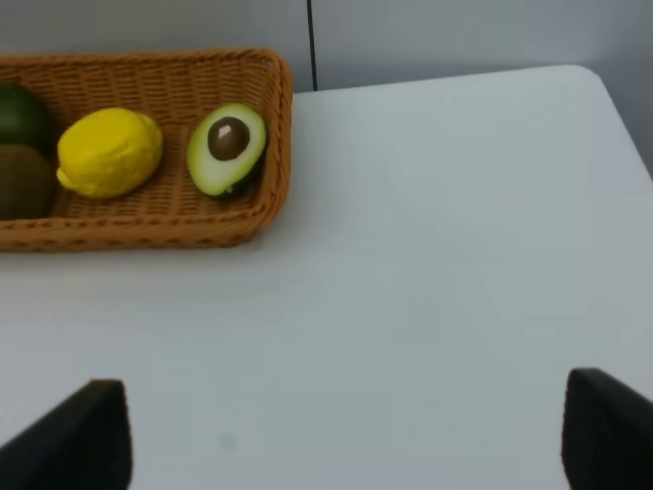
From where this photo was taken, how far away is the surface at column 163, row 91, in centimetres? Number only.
53.8
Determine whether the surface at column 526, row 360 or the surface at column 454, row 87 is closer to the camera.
surface at column 526, row 360
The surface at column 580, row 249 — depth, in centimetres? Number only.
48.1
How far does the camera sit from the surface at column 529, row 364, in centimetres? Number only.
43.2
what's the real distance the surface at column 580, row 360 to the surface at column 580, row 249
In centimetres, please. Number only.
9.3
